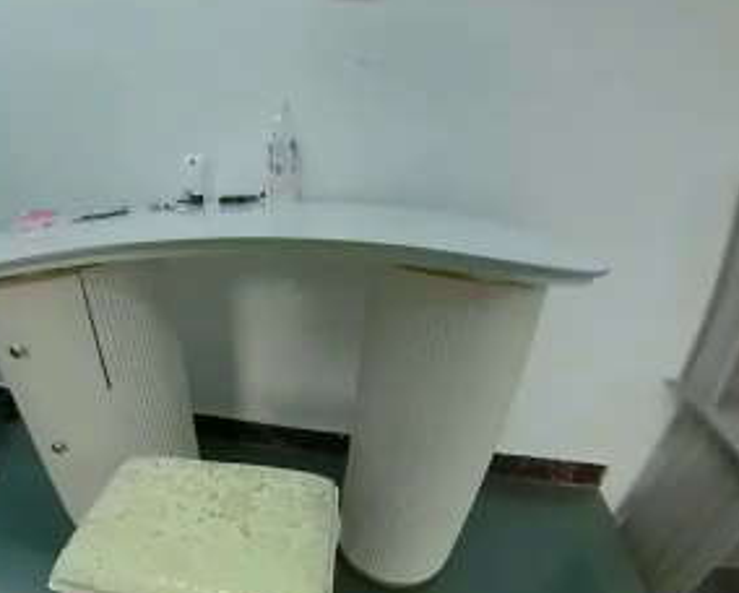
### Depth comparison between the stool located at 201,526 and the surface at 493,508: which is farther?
The surface at 493,508

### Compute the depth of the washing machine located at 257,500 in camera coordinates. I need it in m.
No washing machine in view

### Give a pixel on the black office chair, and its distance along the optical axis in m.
Can't see any black office chair

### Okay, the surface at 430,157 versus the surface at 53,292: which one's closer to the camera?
The surface at 53,292

